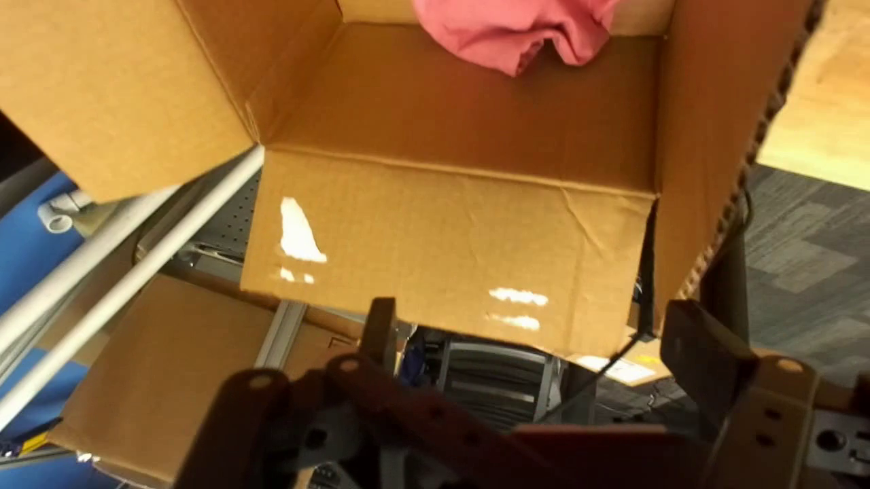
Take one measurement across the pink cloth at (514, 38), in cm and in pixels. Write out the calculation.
Real size: about 13.1 cm
Opposite edges: (433, 38), (607, 38)
Apparent size = 607 - 433 = 174 px
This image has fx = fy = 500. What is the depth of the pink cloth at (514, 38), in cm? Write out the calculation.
Distance from the camera = focal length * real size / apparent size = 500 * 13.1 / 174 = 37.6 cm
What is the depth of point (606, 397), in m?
3.344
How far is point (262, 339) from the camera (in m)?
0.879
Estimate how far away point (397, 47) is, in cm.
41.3
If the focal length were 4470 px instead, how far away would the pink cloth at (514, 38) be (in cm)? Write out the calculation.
Distance from the camera = focal length * real size / apparent size = 4470 * 13.1 / 174 = 336.5 cm
